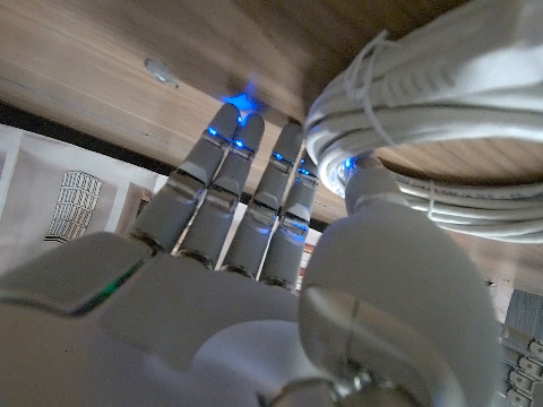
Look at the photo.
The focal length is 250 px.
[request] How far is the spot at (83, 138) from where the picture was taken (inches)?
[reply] 20.0 inches
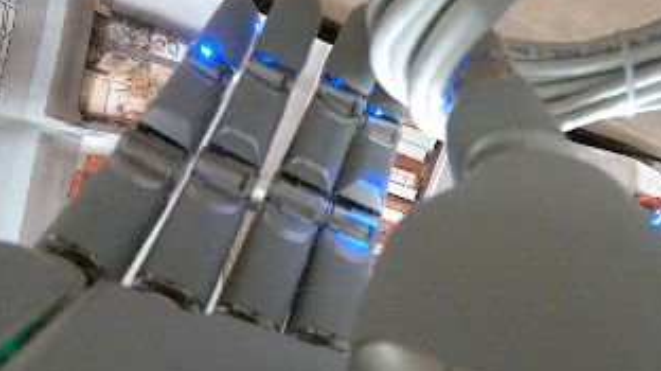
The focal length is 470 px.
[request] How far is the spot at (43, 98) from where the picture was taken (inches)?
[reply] 20.5 inches
